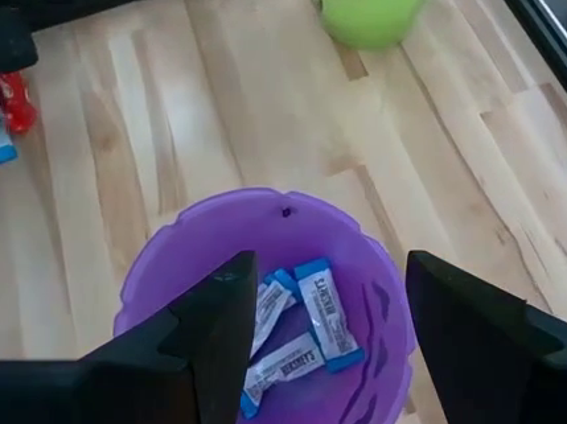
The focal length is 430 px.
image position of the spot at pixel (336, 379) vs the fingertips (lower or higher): lower
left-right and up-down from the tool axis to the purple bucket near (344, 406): right: 1 in, down: 8 in
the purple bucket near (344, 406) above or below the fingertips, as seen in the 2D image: below
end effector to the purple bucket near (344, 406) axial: 6 in
